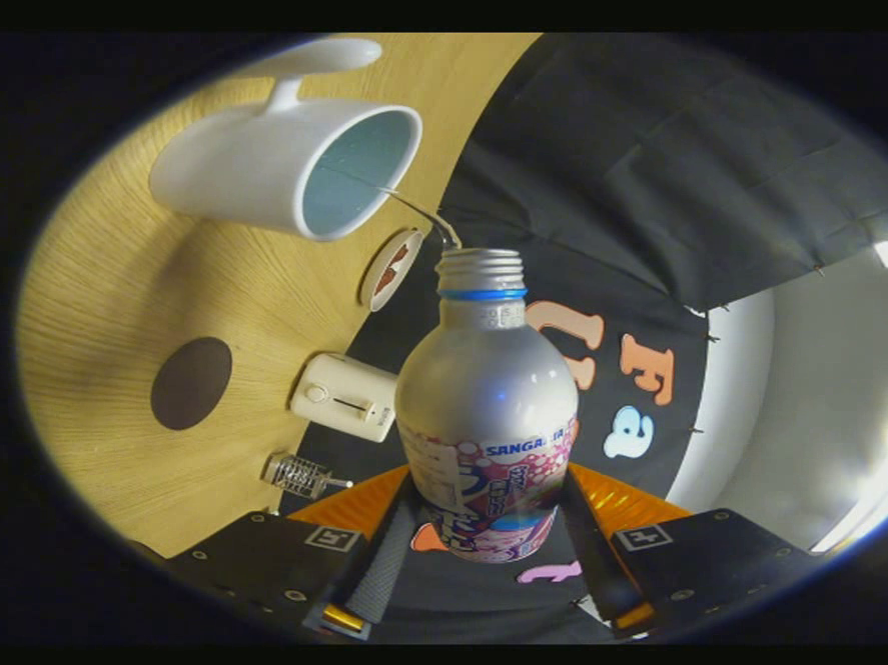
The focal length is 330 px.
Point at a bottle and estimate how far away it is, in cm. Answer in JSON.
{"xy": [488, 397], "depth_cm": 9.2}
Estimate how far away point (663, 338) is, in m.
1.021
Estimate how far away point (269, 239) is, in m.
0.198
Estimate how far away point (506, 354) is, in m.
0.098
